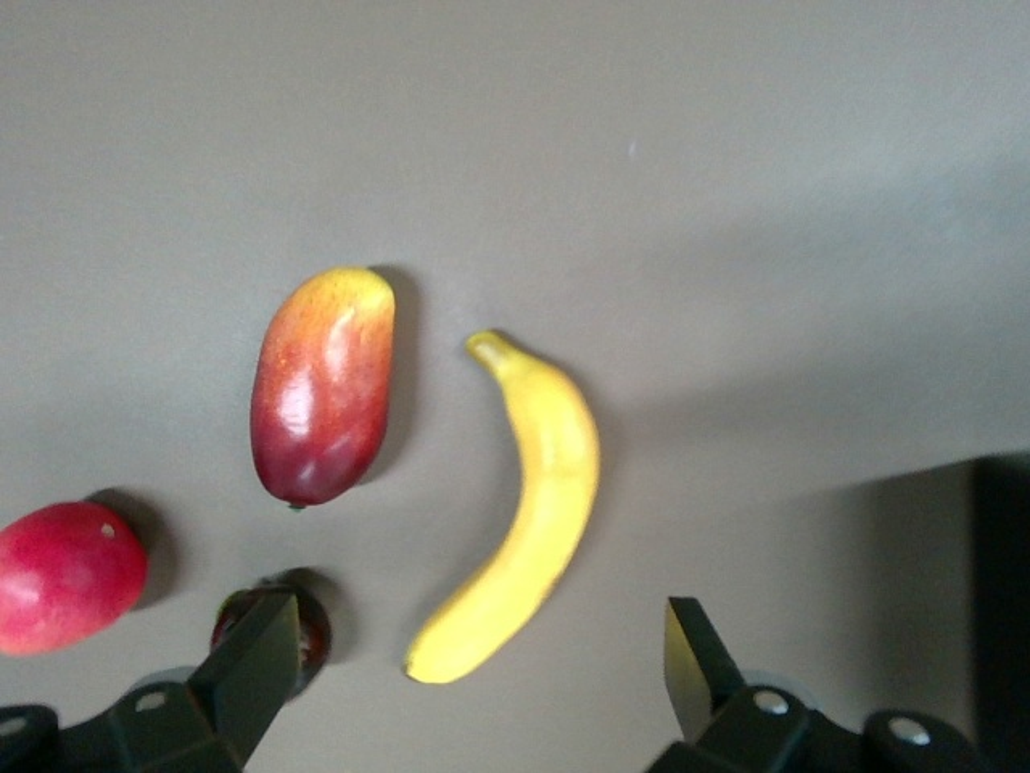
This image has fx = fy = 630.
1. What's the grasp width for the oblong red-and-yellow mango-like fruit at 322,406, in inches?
2.5in
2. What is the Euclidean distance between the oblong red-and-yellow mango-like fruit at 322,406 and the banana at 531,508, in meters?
0.109m
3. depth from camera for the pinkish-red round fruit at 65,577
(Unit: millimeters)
311mm
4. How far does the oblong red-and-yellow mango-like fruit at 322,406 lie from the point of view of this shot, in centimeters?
28.6cm
